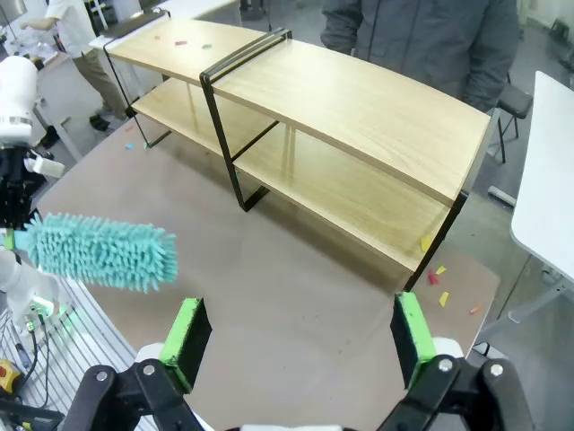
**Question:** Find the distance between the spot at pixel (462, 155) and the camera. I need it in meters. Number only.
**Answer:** 0.358

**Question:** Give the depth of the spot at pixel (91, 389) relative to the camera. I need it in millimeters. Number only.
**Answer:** 79

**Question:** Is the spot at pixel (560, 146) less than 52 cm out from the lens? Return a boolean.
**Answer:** False

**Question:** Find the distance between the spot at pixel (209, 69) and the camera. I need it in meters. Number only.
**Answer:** 0.468

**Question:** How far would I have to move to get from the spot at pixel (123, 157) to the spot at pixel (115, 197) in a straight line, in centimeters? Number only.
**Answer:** 15.9

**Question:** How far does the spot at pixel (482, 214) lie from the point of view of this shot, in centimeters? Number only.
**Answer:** 168.4

